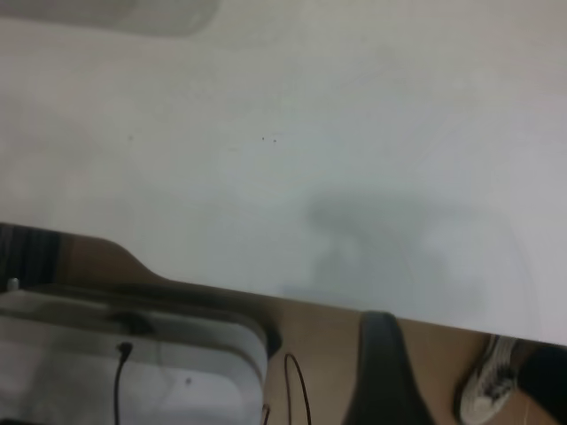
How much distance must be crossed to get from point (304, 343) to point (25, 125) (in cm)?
100.3

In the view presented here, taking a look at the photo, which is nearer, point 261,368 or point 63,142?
point 63,142

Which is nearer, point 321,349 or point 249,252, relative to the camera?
point 249,252

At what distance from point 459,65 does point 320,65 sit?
0.111 meters

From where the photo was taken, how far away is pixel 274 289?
0.443m

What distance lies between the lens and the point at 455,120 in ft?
1.436

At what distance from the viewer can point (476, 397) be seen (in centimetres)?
129.7

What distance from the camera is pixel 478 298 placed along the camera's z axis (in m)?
0.442

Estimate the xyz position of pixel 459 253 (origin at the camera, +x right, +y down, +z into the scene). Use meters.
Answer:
(0.147, 0.030, 0.441)

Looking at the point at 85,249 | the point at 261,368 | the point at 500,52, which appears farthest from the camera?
the point at 85,249

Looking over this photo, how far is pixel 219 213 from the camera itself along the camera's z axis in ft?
1.450

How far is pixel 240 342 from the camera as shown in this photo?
97.4 centimetres

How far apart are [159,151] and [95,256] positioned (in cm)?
93.1

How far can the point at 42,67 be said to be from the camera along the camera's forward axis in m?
0.439

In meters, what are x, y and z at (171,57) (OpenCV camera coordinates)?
(-0.087, -0.130, 0.438)

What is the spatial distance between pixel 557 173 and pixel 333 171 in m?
0.180

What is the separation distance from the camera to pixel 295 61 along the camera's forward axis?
0.437 m

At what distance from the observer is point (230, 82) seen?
43.8 centimetres

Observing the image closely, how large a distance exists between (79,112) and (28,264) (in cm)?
95.5

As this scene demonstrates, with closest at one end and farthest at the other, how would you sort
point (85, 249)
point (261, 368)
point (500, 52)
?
point (500, 52) → point (261, 368) → point (85, 249)

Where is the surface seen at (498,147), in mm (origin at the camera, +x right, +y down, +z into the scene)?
(177, -56, 438)

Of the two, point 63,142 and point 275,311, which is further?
point 275,311

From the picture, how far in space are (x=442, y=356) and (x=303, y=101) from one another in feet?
3.522
